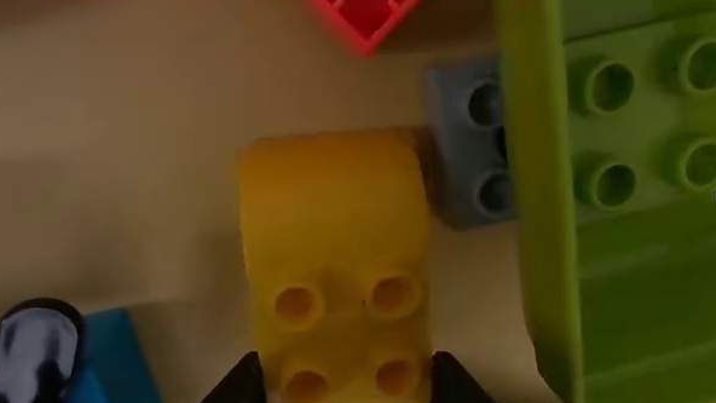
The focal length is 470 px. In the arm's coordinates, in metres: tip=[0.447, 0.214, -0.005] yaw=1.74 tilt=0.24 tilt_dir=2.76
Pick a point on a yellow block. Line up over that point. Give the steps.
Yellow block: pixel (335, 206)
Going straight down, the gripper lands at: (344, 379)
Gap right in the picture ≈ -0.002 m
Gap up in the picture ≈ 0.038 m
Picture right, in the arm's axes = (cos(yaw), sin(yaw)) = (cos(1.74), sin(1.74)) = (-0.168, 0.986)
Picture up, in the arm's axes = (-sin(yaw), cos(yaw)) = (-0.986, -0.168)
Move = gap right × picture right + gap up × picture up = -0.002 × (-0.168, 0.986) + 0.038 × (-0.986, -0.168) = (-0.037, -0.008) m
Target = tip + move = (0.447, 0.214) + (-0.037, -0.008) = (0.410, 0.206) m
Length of the move = √((-0.037)² + (-0.008)²) = 0.038 m
Lined up before the move (within 0.02 m)? 0.038 ≥ 0.02, so no
